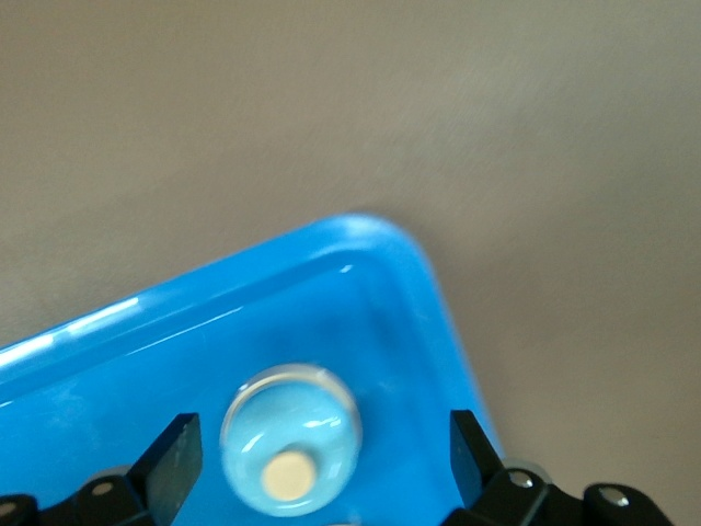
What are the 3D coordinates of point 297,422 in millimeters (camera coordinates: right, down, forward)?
(-23, 65, 174)

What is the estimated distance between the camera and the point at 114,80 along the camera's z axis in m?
0.193

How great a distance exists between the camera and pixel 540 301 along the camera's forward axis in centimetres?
22.3

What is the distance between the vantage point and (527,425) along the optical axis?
228 mm

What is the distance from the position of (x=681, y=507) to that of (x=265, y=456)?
0.799 feet

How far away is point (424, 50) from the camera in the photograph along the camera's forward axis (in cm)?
20.6

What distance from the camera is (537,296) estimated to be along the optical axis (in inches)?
8.75

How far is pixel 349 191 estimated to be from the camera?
8.19 inches

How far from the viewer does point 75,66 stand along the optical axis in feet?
0.627

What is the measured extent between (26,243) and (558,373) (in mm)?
273

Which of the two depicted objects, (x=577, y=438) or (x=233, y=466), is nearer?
(x=233, y=466)

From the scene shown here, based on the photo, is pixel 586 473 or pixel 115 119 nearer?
pixel 115 119

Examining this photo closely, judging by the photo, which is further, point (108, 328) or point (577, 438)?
point (577, 438)

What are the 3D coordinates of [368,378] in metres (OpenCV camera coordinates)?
(0.008, 0.057, 0.212)

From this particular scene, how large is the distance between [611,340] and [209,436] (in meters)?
0.217

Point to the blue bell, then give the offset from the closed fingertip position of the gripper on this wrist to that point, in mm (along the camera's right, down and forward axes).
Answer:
[290, 442], offset (-14, 12, 7)

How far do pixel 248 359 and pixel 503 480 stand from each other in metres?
0.135

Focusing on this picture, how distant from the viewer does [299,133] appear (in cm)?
20.4
